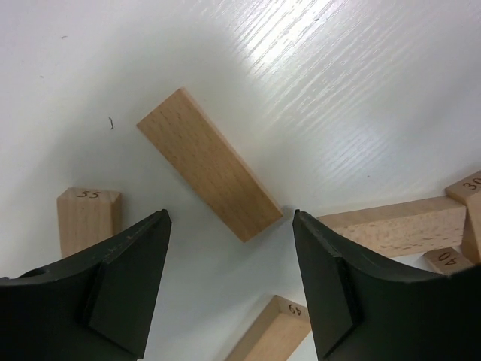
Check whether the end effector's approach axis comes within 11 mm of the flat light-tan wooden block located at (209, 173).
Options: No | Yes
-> No
